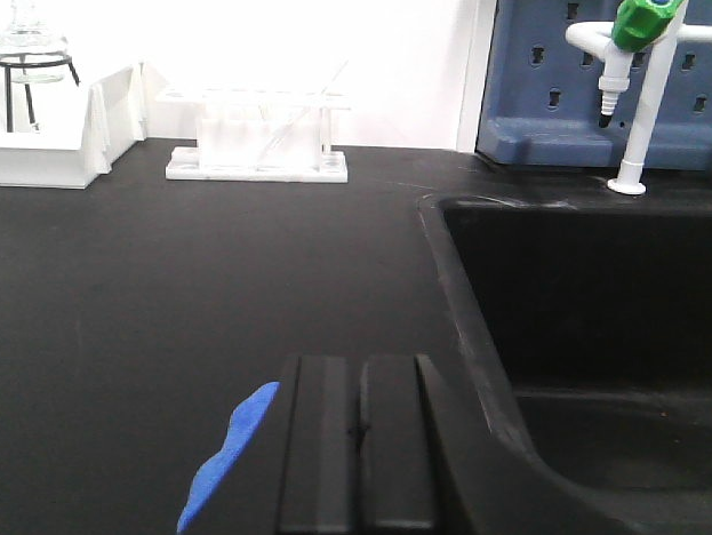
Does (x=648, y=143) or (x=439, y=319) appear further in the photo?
(x=648, y=143)

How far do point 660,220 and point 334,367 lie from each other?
671 mm

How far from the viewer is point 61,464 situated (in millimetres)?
300

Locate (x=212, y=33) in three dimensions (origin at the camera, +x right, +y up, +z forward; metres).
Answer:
(-0.193, 0.315, 0.756)

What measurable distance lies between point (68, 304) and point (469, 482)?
1.389 feet

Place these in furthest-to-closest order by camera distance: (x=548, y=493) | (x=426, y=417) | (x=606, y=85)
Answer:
1. (x=606, y=85)
2. (x=426, y=417)
3. (x=548, y=493)

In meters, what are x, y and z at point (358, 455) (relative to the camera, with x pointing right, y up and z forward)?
(0.000, -0.029, 0.087)

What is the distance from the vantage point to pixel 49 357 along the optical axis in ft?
1.23

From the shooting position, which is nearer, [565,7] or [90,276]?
[90,276]

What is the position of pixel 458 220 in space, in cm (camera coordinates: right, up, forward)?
(12.1, 5.6, 66.3)

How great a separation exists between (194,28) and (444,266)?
0.50 meters

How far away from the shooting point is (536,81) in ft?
2.54

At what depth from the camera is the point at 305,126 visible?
2.230 feet

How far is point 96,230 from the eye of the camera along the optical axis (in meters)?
0.54

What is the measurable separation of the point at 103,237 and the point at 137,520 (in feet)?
1.07

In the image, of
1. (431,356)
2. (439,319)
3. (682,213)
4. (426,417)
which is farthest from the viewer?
(682,213)

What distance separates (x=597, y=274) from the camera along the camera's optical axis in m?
0.70

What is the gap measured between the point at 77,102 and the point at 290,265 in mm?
309

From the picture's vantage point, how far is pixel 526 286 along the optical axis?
2.308 ft

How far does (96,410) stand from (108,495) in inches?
2.56

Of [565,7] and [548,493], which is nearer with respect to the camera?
[548,493]

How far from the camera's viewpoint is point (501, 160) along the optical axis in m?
0.74

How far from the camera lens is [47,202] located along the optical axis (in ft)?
1.94
